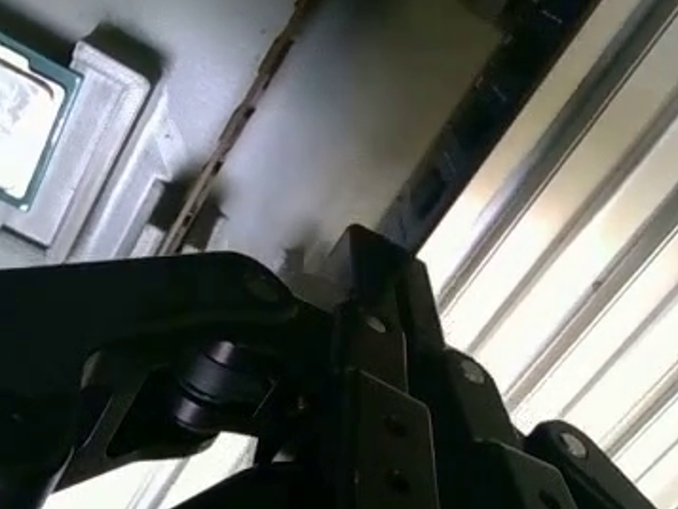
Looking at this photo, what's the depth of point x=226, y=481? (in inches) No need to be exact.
3in
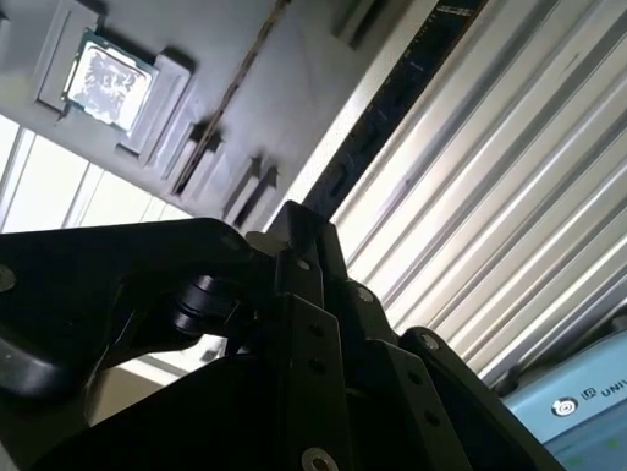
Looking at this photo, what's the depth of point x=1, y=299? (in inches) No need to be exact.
3in
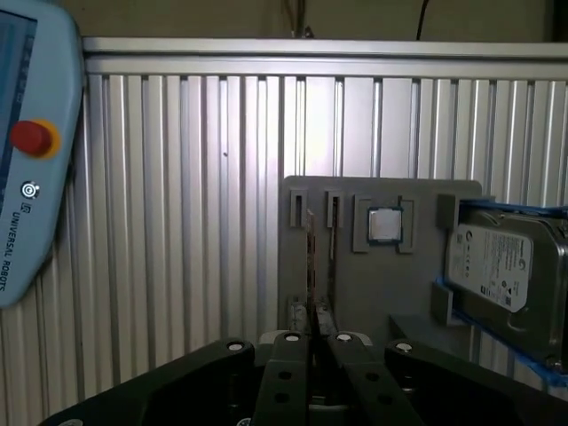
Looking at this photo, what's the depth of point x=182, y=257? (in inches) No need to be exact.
15in
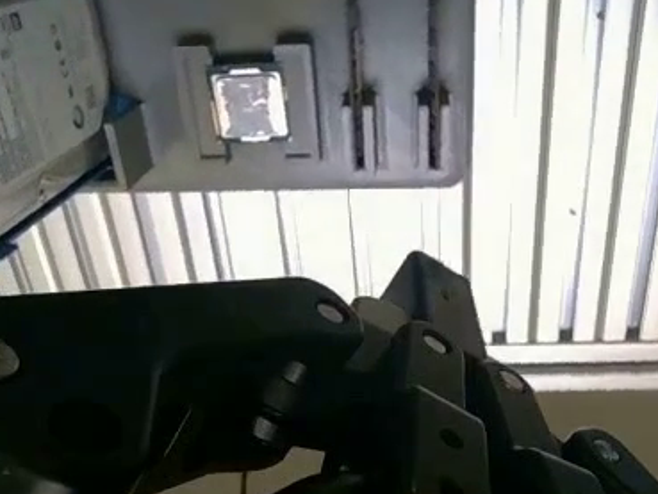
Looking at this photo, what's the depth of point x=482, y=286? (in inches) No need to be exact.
16in
